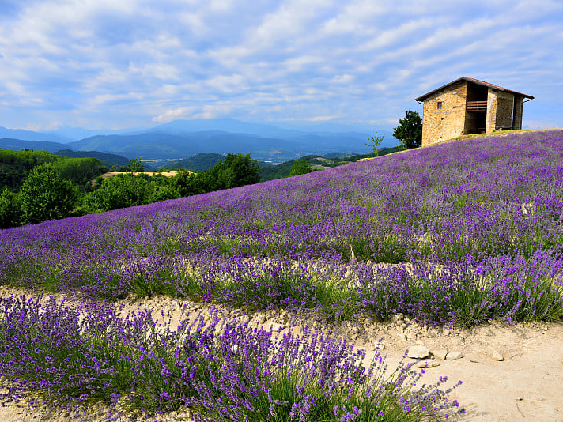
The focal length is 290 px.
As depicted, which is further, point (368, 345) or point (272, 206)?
point (272, 206)

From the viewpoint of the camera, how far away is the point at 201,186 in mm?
33393

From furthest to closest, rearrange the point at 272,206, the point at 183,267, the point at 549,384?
1. the point at 272,206
2. the point at 183,267
3. the point at 549,384

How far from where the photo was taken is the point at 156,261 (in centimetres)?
347

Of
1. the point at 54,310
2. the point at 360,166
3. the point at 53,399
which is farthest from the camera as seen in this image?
the point at 360,166

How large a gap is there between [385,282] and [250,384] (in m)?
1.33

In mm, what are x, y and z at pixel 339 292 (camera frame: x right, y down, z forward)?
(491, 689, 2461)

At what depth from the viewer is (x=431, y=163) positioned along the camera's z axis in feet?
23.3

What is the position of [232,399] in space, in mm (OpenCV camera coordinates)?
(-245, 939, 1469)

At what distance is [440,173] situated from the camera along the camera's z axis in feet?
19.1

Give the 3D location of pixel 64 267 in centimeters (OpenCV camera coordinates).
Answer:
(-283, 74, 392)

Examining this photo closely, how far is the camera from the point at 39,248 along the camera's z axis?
4.99m

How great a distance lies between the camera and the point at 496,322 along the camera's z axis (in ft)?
6.95

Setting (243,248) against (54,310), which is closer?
(54,310)

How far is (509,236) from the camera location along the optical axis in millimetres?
2862

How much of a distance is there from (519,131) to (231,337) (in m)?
19.3

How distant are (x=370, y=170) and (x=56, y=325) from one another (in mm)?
6927

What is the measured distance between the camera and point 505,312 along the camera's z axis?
2116 mm

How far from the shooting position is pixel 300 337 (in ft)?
7.23

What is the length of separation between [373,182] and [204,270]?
3.98 metres

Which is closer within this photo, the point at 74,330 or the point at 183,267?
the point at 74,330

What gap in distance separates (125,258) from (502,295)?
415 centimetres

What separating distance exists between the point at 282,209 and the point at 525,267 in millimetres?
3078
